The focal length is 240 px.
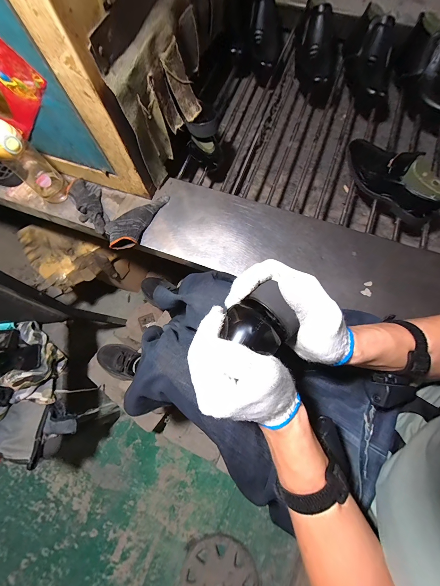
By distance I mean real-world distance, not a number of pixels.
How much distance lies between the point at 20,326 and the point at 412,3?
5.862 feet

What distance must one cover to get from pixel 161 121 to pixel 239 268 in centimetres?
36.3

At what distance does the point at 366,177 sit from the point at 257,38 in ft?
1.828

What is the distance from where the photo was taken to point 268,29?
2.390ft

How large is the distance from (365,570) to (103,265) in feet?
3.267

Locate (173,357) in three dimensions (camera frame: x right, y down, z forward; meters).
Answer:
(-0.080, 0.110, 0.408)

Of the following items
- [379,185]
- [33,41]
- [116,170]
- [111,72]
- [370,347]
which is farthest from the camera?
[379,185]

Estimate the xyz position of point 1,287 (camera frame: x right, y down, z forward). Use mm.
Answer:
(-553, -14, 605)

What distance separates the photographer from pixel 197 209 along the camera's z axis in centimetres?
61.2

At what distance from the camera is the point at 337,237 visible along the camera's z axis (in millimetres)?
578

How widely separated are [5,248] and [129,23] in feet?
5.298

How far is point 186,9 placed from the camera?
18.81 inches

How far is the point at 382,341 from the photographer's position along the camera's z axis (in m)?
0.287

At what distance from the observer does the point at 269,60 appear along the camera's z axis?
75.2 cm

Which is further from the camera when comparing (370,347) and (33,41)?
(33,41)

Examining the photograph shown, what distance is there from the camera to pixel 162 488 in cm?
103.6

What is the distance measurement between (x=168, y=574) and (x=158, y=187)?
4.702ft

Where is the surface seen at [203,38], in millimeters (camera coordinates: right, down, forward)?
(-43, -652, 613)

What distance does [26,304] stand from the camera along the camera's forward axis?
69.7 centimetres

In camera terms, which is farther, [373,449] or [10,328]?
[10,328]

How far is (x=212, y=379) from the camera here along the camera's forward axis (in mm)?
236

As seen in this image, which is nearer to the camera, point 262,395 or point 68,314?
point 262,395

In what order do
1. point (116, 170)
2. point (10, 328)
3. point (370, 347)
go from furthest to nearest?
point (10, 328), point (116, 170), point (370, 347)
